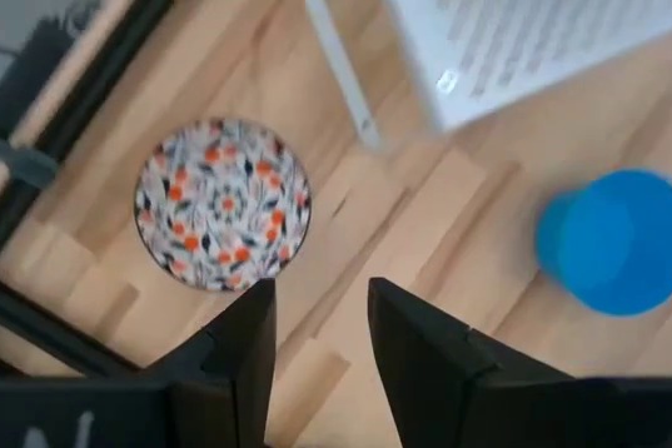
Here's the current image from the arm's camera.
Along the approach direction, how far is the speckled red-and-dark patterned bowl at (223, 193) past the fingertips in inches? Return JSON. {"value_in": 8.6}
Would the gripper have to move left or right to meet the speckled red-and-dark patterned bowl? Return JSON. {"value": "left"}
